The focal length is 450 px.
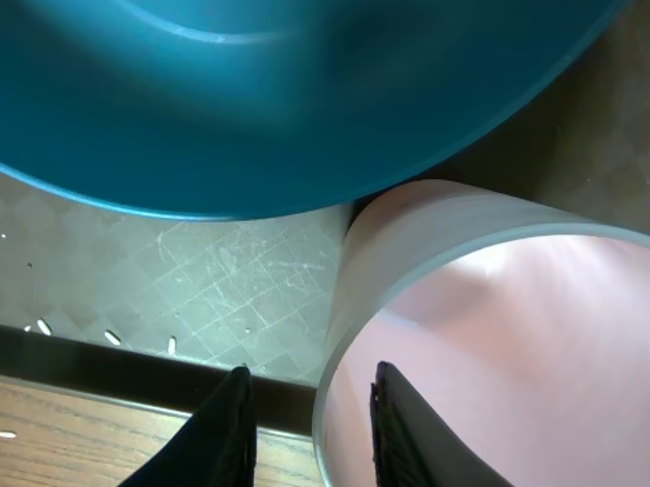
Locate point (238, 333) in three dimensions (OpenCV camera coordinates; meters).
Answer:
(-0.033, 0.034, 0.170)

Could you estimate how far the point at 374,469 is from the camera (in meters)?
0.099

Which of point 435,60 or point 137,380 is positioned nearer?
point 435,60

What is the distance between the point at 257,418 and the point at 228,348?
30 millimetres

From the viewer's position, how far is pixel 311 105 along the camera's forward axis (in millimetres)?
133

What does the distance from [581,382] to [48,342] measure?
180 millimetres

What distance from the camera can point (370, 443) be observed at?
0.339 feet

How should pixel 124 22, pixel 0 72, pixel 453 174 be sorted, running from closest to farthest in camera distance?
pixel 0 72
pixel 124 22
pixel 453 174

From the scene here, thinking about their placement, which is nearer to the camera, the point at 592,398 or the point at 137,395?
the point at 592,398

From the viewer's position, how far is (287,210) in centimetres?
10.0

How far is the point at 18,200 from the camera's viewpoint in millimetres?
151

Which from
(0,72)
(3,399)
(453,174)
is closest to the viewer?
(0,72)

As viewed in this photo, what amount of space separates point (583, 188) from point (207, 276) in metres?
0.133

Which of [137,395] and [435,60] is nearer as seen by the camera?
[435,60]

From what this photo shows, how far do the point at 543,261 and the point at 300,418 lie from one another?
4.17 inches

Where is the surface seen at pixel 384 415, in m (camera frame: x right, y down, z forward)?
(0.010, 0.030, 0.079)

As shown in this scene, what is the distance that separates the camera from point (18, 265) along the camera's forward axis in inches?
6.26

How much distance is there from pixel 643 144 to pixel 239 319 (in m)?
0.150

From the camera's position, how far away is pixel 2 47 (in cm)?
11.3

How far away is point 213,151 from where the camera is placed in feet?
0.400

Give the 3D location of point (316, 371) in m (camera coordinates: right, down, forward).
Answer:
(-0.003, 0.050, 0.176)

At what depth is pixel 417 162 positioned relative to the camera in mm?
99

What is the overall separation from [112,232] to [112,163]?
0.055 m
